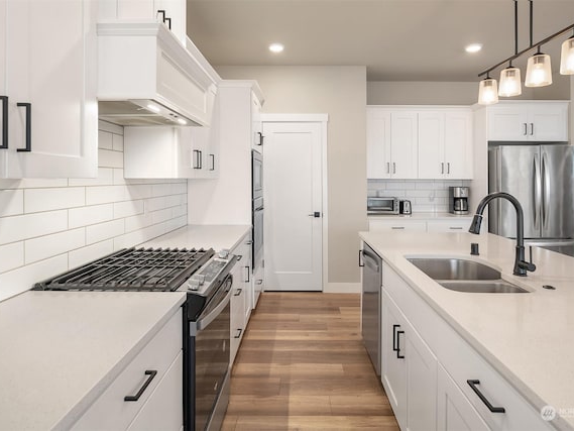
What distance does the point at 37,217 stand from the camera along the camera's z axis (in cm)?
158

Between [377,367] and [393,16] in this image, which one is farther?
[393,16]

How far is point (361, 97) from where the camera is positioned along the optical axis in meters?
4.79

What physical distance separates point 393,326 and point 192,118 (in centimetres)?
157

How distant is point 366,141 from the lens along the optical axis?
16.2ft

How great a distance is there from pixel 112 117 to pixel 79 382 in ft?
5.00

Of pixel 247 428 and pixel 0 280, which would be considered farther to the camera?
pixel 247 428

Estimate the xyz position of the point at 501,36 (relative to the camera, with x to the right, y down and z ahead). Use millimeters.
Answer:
(2081, -1729, 3878)

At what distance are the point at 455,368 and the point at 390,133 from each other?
4.17 meters

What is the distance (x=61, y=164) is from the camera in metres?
1.20

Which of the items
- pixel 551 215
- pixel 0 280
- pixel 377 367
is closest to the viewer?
pixel 0 280

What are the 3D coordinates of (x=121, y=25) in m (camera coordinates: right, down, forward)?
(-0.64, -0.73, 1.57)

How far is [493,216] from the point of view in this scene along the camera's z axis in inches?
183

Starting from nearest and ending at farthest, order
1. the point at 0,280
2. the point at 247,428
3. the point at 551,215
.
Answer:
the point at 0,280 → the point at 247,428 → the point at 551,215

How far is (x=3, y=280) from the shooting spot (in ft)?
4.55

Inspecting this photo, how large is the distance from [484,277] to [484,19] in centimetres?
255

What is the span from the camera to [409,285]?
177cm

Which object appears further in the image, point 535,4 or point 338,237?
point 338,237

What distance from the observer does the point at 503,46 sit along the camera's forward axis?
416cm

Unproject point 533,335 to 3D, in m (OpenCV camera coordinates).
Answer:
(0.63, 0.31, 1.02)

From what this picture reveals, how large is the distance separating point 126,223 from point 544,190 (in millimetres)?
4468

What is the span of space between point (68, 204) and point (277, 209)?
321 cm

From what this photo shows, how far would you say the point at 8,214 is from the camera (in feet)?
4.66
